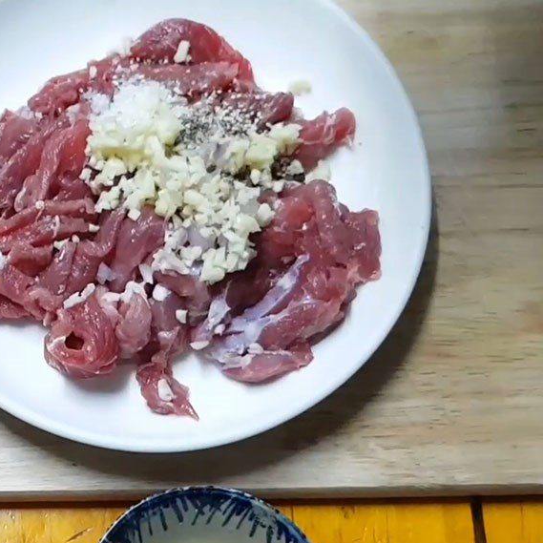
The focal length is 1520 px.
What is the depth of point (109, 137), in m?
0.575
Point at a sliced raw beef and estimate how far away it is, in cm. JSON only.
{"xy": [116, 248], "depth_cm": 58.2}
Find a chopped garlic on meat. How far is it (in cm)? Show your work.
Position in the image: (183, 177)
Edge pixels: (90, 100), (256, 232)
Size in the image = √((256 - 90)² + (232 - 100)²) = 212 px
True size ≈ 8.0 cm
Depth = focal length · true size / size in the image = 1520 · 8.0 / 212 = 57.4 cm
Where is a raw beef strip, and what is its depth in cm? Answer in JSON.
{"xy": [17, 221], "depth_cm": 58.6}
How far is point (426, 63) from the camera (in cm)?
62.9
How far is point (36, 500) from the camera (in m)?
0.586
